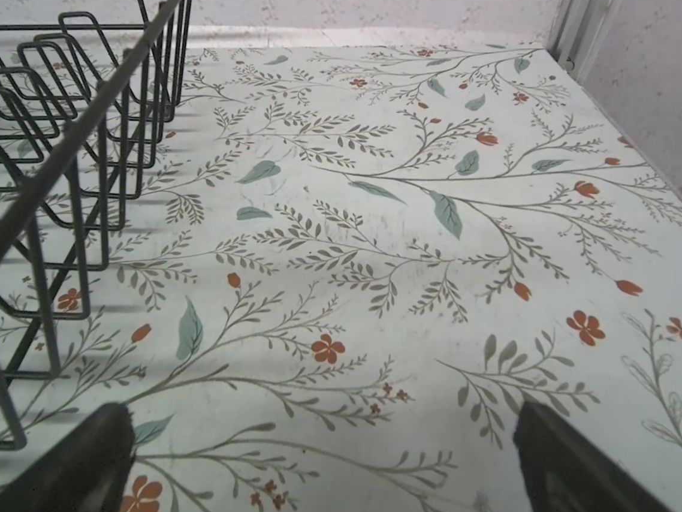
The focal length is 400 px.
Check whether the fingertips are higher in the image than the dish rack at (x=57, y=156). No
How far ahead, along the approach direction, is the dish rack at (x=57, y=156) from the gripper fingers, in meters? 0.040 m
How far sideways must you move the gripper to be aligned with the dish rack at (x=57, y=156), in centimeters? Left: 7.1 cm
